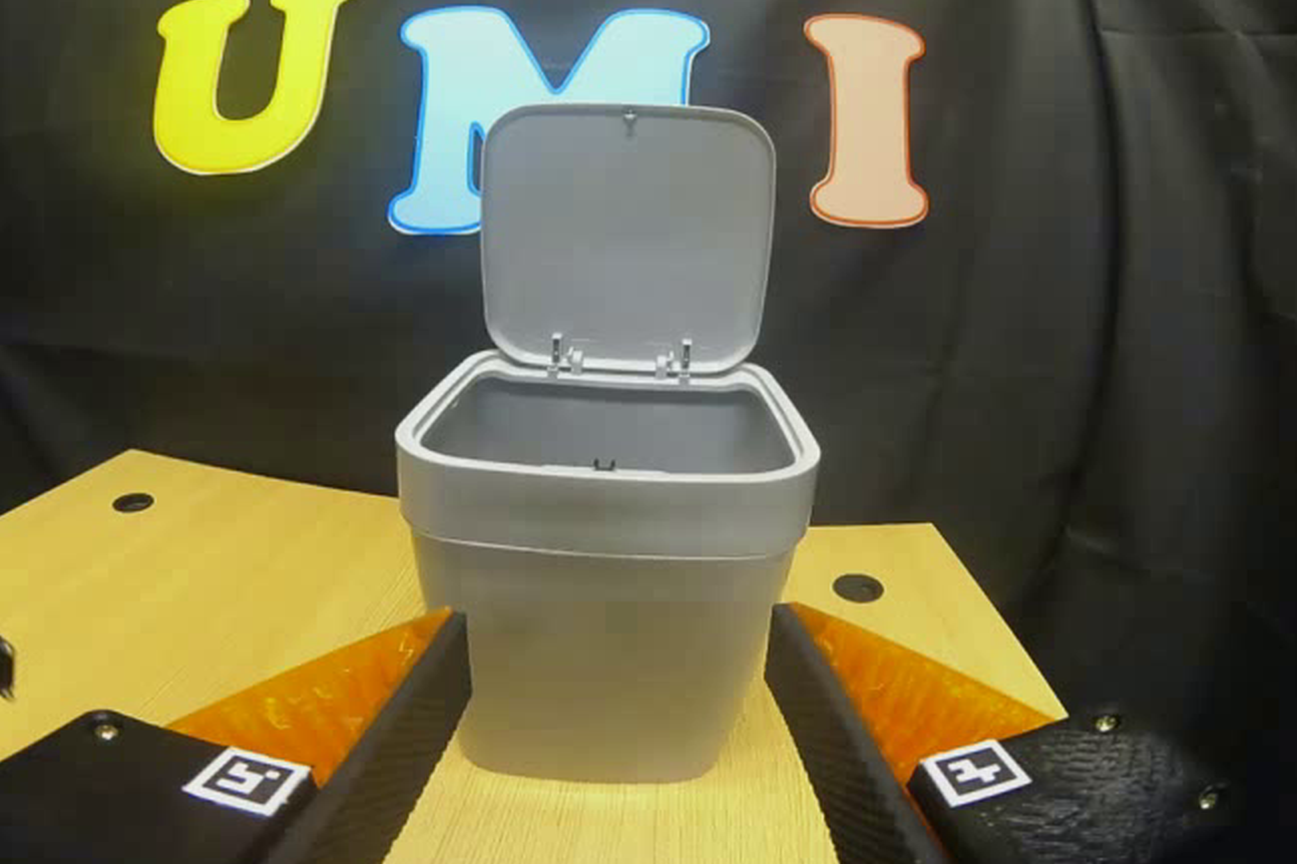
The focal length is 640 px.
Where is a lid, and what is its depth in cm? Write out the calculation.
Position in the image: (624, 185)
Edges: (481, 232), (768, 243)
Size in the image = √((768 - 481)² + (243 - 232)²) = 287 px
Physical size ≈ 18.7 cm
Depth = focal length · physical size / size in the image = 640 · 18.7 / 287 = 41.7 cm
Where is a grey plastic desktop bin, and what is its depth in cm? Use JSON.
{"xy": [606, 452], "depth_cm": 45.6}
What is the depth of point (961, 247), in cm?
72.5
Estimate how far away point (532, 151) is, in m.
0.385
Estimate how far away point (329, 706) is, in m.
0.090
